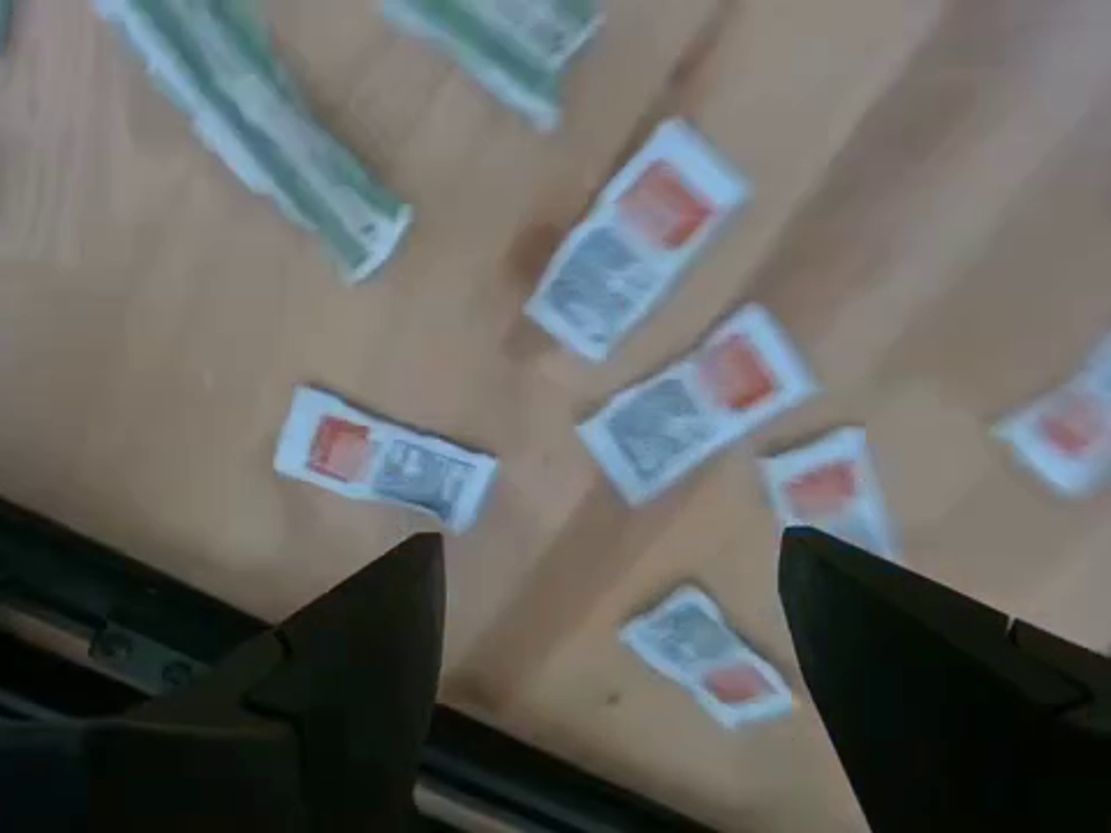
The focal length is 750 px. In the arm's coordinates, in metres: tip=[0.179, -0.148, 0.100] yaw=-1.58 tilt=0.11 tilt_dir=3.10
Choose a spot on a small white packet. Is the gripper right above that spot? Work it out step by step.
Small white packet: pixel (350, 452)
Spot straight below the gripper: (578, 318)
Error right in the image ≈ -0.068 m
Error up in the image ≈ -0.043 m
Image right, in the arm's axes = (cos(yaw), sin(yaw)) = (cos(-1.58), sin(-1.58)) = (-0.009, -1.000)
Image up, in the arm's axes = (-sin(yaw), cos(yaw)) = (1.000, -0.009)
Move = error right × image right + error up × image up = -0.068 × (-0.009, -1.000) + (-0.043) × (1.000, -0.009) = (-0.042, 0.068) m
New position = tip + move = (0.179, -0.148) + (-0.042, 0.068) = (0.137, -0.080) m
Distance to move = √((-0.042)² + 0.068²) = 0.080 m
Lined up (within 0.02 m)? 0.080 ≥ 0.02, so no
